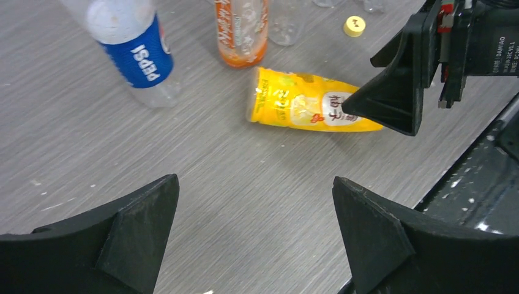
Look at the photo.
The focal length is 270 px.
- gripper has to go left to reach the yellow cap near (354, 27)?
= nope
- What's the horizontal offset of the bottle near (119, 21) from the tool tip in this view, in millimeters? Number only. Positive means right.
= -106
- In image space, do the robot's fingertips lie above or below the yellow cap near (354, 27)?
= below
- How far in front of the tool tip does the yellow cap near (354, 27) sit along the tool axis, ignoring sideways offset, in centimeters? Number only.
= 31.6
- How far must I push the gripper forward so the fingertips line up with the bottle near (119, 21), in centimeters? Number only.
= 12.6
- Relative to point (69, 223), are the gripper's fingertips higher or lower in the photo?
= higher
